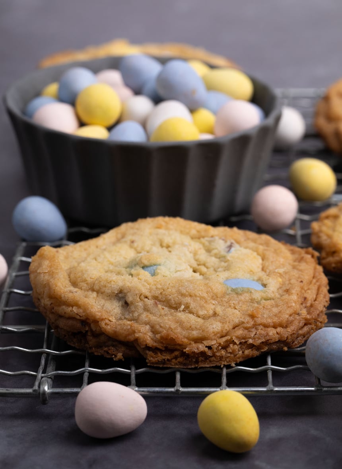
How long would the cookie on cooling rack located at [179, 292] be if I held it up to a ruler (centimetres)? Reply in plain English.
Measured along its longest side, the cookie on cooling rack located at [179, 292] is about 9.8 centimeters.

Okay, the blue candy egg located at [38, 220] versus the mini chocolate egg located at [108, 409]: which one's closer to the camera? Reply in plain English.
For the blue candy egg located at [38, 220] versus the mini chocolate egg located at [108, 409], closer to the camera is the mini chocolate egg.

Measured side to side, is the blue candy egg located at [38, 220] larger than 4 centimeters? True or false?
False

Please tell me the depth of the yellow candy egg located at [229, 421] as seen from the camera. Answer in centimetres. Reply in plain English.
Seen from the camera, the yellow candy egg located at [229, 421] lies at a depth of 27.2 centimeters.

